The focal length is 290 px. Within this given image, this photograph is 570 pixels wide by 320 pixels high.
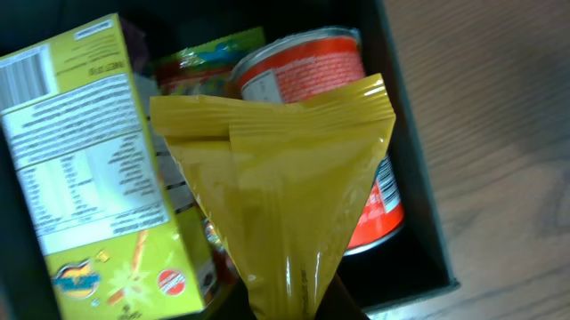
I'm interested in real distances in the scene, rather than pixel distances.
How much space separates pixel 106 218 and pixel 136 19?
0.363 feet

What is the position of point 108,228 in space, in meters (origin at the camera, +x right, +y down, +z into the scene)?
(-0.086, 0.033, 0.138)

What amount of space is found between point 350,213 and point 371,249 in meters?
0.072

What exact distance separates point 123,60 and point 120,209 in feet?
0.230

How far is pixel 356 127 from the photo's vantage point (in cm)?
8.7

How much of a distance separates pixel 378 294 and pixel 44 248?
0.166 metres

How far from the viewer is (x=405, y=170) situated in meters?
0.141

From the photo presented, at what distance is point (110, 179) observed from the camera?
135mm

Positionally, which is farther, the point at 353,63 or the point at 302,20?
the point at 302,20

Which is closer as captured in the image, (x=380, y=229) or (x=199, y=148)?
(x=199, y=148)

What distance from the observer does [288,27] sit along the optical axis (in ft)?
0.626

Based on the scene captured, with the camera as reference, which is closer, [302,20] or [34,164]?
[34,164]

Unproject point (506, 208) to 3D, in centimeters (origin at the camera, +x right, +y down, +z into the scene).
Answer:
(15.7, 3.4, 20.4)

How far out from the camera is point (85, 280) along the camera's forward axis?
0.143 meters

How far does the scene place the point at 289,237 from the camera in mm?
72

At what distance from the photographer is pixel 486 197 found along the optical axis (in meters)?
0.203

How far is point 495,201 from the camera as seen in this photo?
20.4cm
